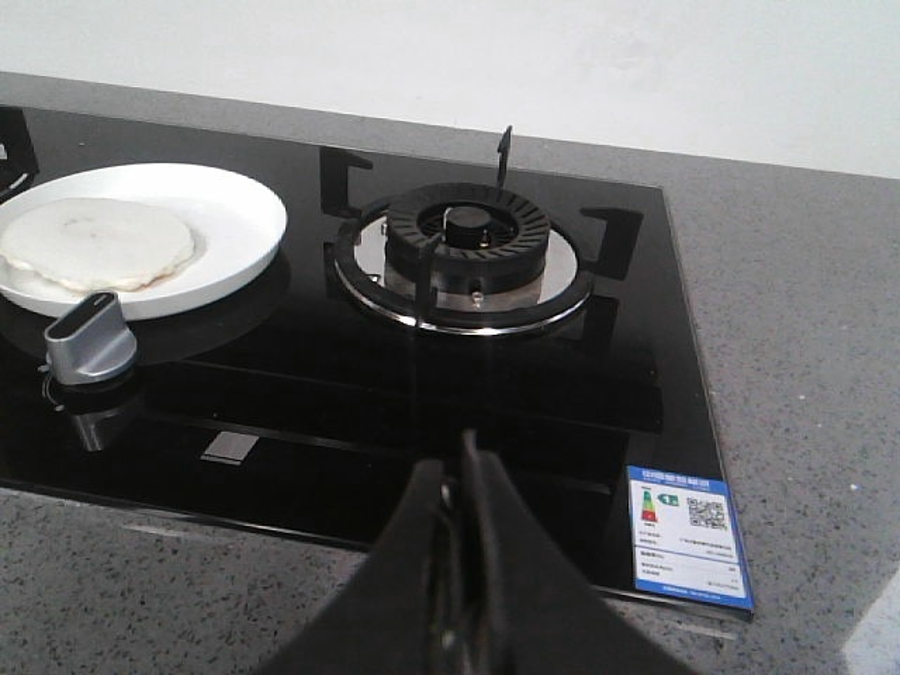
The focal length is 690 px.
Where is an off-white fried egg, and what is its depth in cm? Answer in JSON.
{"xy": [97, 243], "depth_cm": 42.2}
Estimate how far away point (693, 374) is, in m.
0.40
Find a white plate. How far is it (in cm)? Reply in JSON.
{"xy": [242, 211], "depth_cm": 49.5}
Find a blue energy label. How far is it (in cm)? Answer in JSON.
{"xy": [685, 535], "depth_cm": 30.3}
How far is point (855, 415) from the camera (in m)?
0.39
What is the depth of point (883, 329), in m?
0.46
